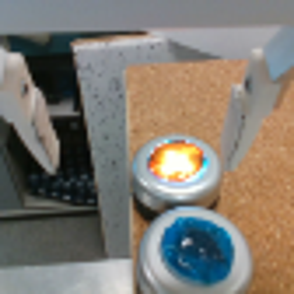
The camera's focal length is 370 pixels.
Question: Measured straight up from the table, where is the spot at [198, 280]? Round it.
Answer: 0.04 meters.

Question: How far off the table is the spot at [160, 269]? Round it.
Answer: 0.04 meters.

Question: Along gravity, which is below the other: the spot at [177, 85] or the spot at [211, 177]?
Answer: The spot at [177, 85].

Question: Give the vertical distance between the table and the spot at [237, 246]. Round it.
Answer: 0.04 meters.

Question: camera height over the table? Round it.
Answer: 0.23 meters.

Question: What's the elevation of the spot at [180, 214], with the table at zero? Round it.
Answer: 0.04 meters.

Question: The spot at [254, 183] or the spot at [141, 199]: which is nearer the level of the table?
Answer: The spot at [254, 183].

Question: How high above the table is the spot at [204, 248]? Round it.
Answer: 0.04 meters.

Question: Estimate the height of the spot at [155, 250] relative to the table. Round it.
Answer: 0.04 meters.

